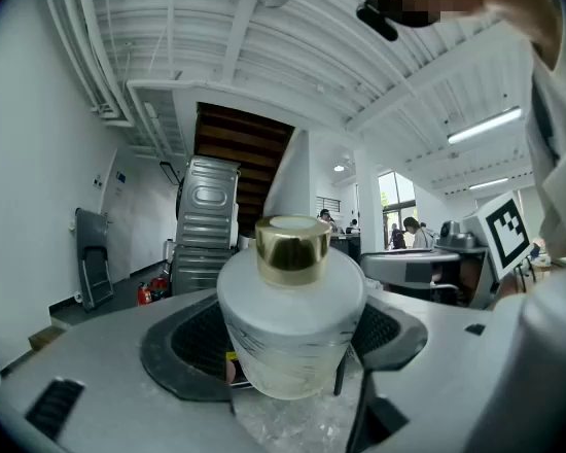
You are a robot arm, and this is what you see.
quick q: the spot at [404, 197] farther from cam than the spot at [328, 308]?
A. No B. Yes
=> B
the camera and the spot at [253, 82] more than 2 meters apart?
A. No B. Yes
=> A
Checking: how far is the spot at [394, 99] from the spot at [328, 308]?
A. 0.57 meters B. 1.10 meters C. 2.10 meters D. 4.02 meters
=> C
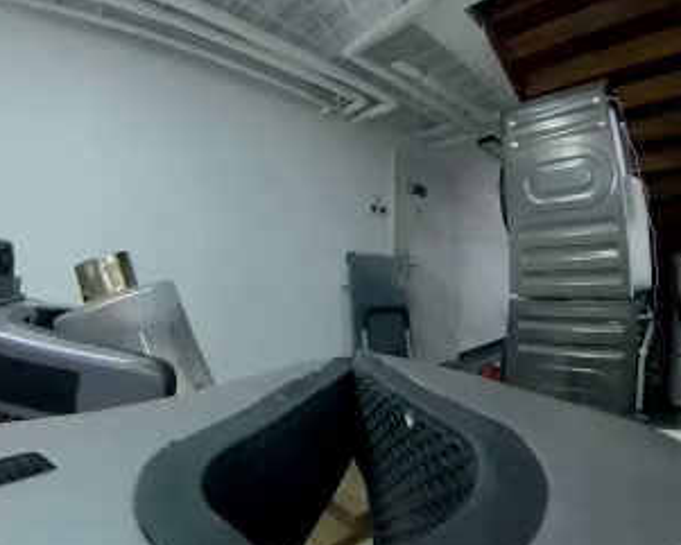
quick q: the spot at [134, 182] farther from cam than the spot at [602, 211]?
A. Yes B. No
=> A
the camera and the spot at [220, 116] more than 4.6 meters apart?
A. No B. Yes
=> A
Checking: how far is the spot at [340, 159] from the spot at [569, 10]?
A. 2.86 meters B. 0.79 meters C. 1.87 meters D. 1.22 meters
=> C
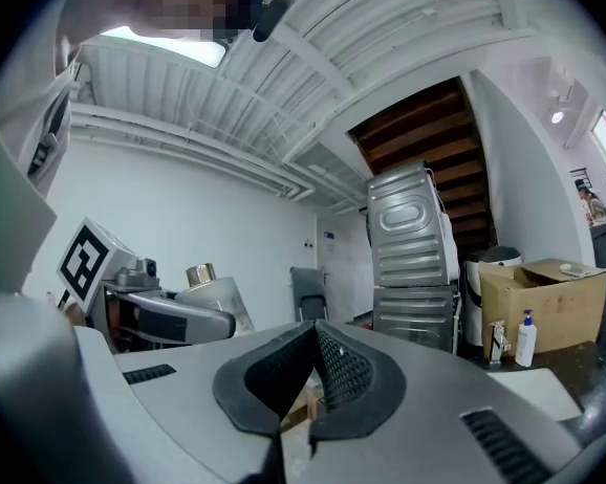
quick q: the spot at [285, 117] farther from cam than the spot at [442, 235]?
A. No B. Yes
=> B
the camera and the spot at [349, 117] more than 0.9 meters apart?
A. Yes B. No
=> A
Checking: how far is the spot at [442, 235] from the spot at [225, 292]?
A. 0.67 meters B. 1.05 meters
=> B
